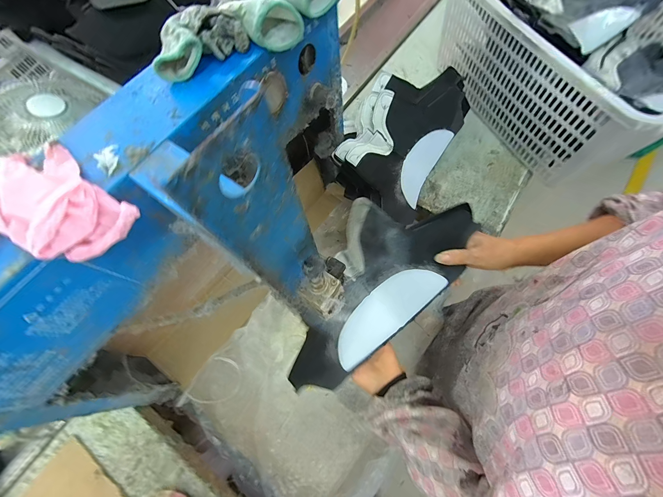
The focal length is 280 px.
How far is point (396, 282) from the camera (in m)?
0.432
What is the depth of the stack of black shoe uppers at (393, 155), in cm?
68.0
